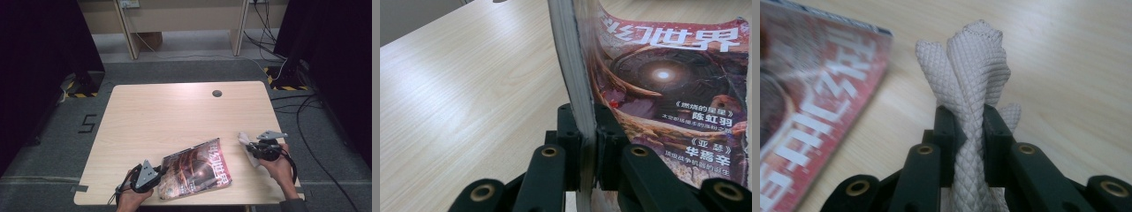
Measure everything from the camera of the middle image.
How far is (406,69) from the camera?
12.54 inches

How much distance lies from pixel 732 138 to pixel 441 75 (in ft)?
1.091

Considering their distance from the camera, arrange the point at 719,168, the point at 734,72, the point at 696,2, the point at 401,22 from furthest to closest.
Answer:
1. the point at 401,22
2. the point at 696,2
3. the point at 734,72
4. the point at 719,168

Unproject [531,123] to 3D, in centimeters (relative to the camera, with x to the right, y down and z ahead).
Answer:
(-3.4, 1.7, 19.5)

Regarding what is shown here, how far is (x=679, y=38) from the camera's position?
232mm

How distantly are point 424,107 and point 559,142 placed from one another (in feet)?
0.781

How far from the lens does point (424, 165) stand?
0.185 m

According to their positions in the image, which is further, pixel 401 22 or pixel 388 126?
pixel 401 22

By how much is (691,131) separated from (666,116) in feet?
0.075

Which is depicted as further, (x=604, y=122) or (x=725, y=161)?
(x=725, y=161)

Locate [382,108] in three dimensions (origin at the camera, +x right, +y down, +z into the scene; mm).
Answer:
(-236, 3, 258)

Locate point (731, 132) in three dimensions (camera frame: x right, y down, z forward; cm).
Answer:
(11.3, 1.8, 13.6)

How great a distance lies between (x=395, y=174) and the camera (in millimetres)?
184

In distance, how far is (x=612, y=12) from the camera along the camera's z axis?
0.319 metres

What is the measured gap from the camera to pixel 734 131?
5.33 inches

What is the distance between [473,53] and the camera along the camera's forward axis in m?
0.312

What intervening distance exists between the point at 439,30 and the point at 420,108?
242 mm

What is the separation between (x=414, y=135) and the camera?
0.214 m

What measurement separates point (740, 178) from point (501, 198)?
123 mm

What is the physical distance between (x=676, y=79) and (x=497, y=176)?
18.3 cm

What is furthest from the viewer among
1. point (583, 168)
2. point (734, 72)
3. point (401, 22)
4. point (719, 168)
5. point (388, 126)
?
point (401, 22)

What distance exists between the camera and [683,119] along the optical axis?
16.1 centimetres

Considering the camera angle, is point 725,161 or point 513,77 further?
point 513,77
